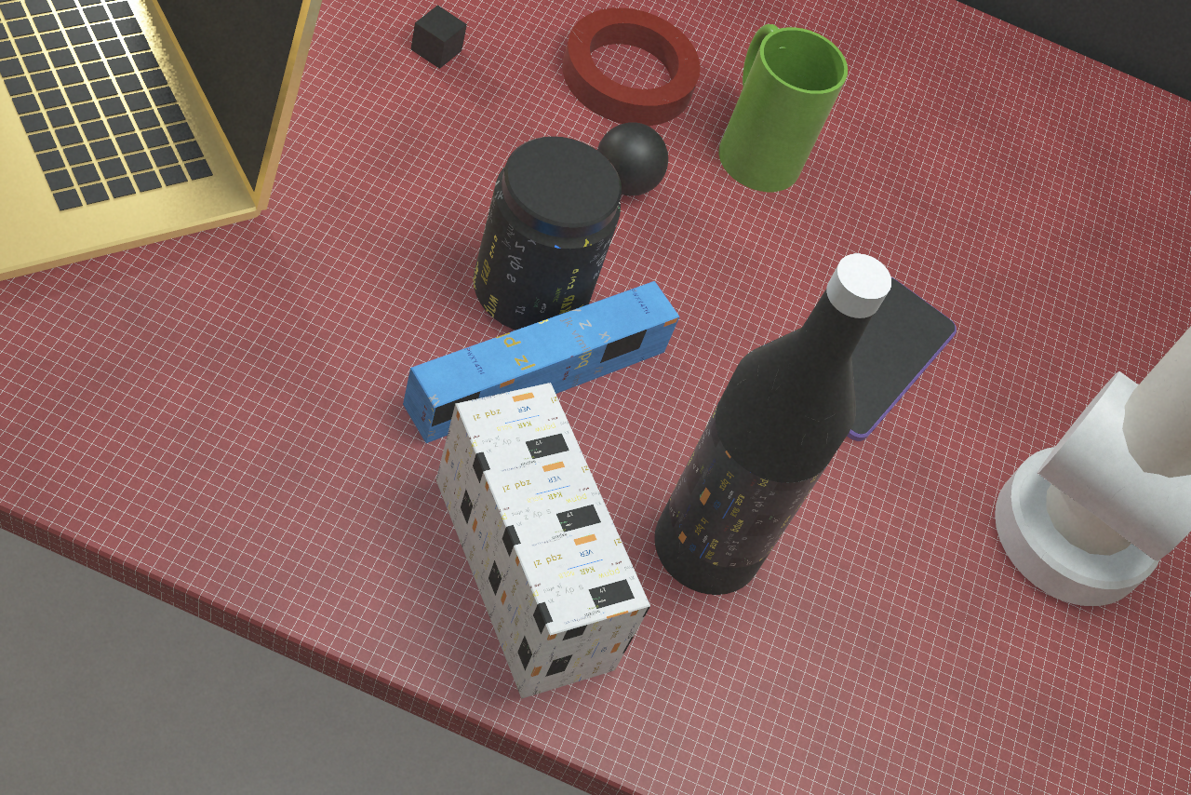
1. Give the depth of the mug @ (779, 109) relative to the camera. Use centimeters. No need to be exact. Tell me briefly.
Approximately 117cm.
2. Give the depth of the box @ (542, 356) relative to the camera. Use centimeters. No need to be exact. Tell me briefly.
Approximately 105cm.
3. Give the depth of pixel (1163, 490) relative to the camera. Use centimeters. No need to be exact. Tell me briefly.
Approximately 99cm.
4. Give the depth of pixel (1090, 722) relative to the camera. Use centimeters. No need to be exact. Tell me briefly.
Approximately 104cm.
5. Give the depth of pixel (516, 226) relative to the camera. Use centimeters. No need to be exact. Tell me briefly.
Approximately 103cm.
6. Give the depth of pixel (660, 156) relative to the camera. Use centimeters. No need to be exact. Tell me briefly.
Approximately 118cm.
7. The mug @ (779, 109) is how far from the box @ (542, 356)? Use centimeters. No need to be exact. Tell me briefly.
About 29cm.
